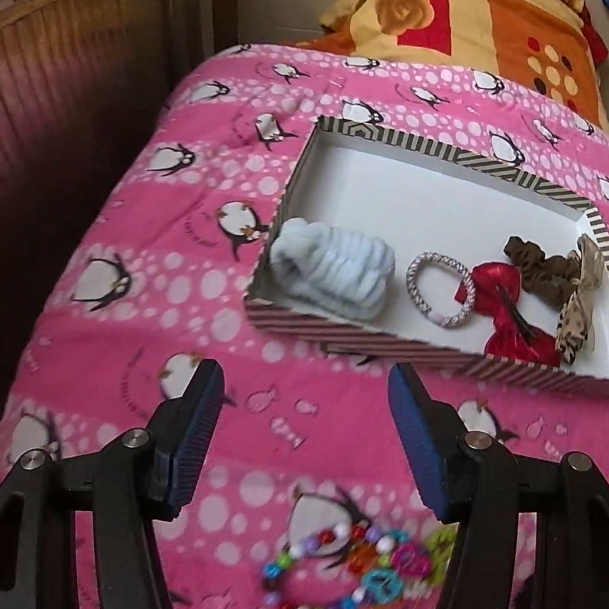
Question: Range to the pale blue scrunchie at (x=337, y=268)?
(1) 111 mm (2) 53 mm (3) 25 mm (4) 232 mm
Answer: 4

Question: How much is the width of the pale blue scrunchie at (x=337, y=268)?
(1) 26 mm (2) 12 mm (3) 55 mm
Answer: 3

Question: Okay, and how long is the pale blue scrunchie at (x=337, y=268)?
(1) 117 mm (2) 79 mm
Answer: 2

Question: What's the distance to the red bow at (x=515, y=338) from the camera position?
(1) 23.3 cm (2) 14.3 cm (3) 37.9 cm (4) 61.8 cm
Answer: 1

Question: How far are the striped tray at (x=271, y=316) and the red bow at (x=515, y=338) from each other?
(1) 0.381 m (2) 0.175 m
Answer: 2

